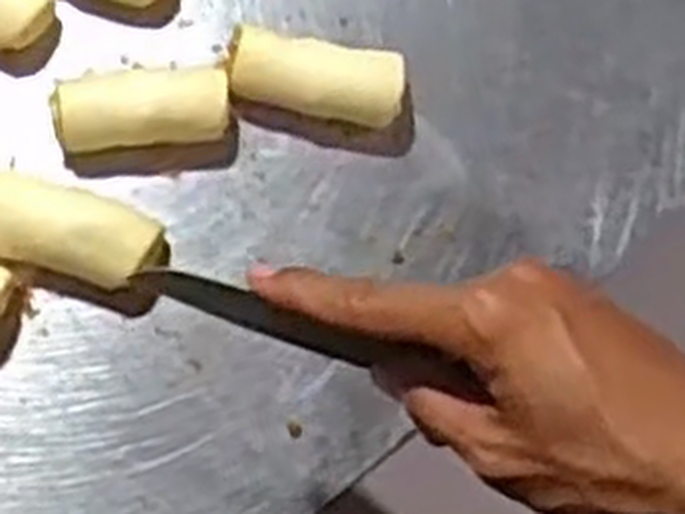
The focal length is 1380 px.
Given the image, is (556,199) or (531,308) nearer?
(531,308)

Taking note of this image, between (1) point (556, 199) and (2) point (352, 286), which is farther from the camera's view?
(1) point (556, 199)

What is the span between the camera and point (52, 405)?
61.2cm

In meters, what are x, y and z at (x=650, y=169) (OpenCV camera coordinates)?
(0.143, -0.042, 0.668)

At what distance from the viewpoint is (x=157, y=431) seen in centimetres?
61.1

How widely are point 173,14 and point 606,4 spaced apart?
212mm

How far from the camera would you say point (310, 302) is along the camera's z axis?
1.654 ft

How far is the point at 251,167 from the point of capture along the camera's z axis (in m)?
0.645

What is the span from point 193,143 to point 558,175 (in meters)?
0.173

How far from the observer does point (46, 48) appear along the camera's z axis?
647 mm

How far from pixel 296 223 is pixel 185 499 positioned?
13.4 cm

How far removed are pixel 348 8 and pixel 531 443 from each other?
27.3cm

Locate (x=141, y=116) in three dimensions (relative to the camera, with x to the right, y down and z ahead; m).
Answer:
(-0.089, -0.063, 0.608)

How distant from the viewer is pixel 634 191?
2.182 ft

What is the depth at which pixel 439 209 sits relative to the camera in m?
0.654

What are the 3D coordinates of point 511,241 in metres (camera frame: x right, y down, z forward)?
(0.078, -0.008, 0.657)

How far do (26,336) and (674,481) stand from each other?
0.973 feet

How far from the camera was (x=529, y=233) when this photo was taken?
25.90 inches

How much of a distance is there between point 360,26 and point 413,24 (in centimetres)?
2.6

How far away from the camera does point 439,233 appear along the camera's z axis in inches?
25.64
